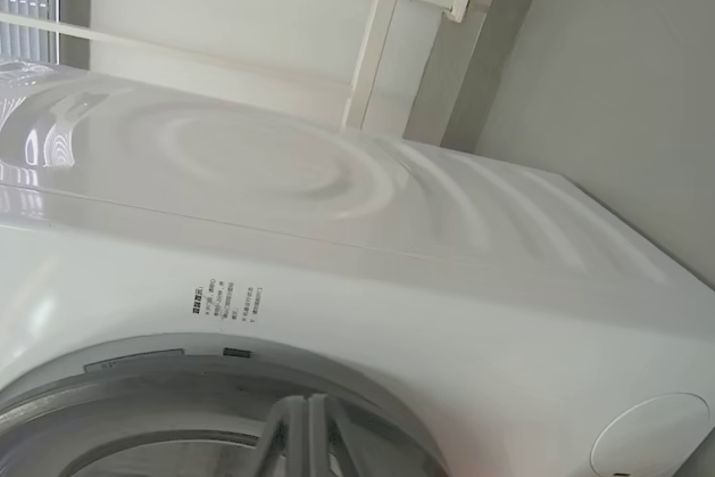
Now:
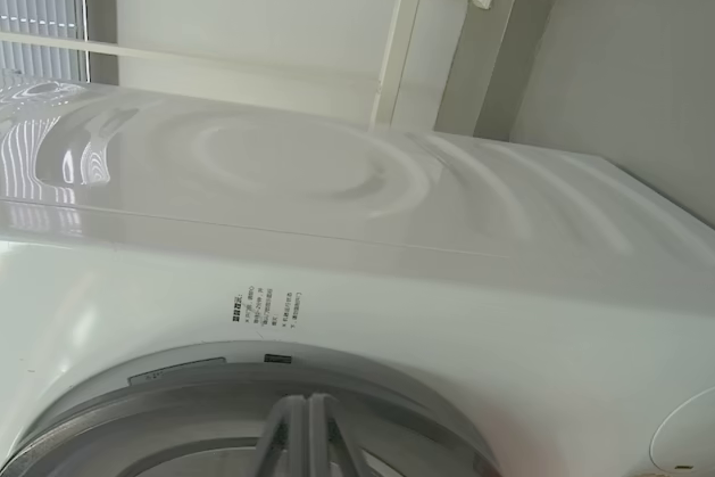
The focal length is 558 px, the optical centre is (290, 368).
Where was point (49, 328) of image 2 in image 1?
[4, 311]
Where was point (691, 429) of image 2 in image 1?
[630, 439]
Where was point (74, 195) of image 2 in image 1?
[37, 177]
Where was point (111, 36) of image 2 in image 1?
[84, 20]
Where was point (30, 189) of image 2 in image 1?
out of view
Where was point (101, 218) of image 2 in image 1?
[64, 201]
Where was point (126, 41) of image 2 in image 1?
[99, 26]
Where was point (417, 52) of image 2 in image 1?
[391, 60]
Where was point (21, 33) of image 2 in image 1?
out of view
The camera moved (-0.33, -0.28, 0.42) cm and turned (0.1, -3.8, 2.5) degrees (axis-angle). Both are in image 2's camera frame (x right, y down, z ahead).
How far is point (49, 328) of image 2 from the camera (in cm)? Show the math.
Same point in image 1: (4, 311)
Lens distortion: small
Without the rotation = (4, 311) rotated by (-0.1, 3.8, -2.5) degrees = (47, 325)
Shift in y = 325 - 328 = -3 px, too small to triangulate
Depth by eye ≈ 41.4 cm
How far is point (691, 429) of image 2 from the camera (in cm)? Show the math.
Same point in image 1: (630, 439)
Lens distortion: small
Without the rotation = (630, 439) rotated by (-0.1, 3.8, -2.5) degrees = (686, 427)
Shift in x = 686 - 691 = -5 px, too small to triangulate
Depth by eye ≈ 48.1 cm
